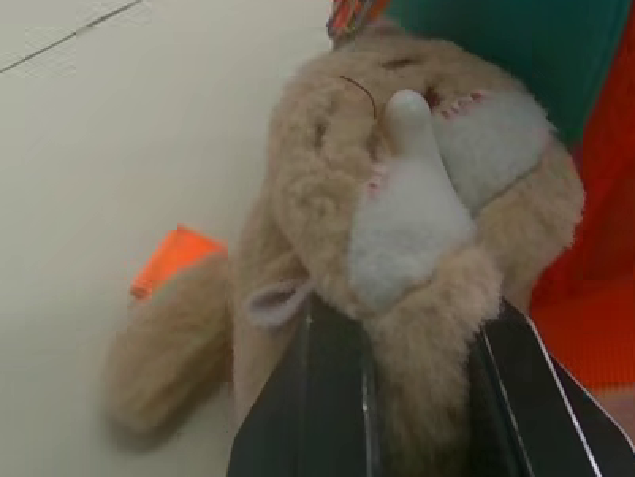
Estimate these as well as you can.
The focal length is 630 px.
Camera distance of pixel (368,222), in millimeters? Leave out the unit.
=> 82
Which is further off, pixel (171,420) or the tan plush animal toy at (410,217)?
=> pixel (171,420)
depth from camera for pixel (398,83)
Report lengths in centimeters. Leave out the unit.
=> 9.9
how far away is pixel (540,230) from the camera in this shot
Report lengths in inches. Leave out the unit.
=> 3.5
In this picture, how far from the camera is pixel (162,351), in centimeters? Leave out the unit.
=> 13.3
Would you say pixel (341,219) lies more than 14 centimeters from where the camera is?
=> No
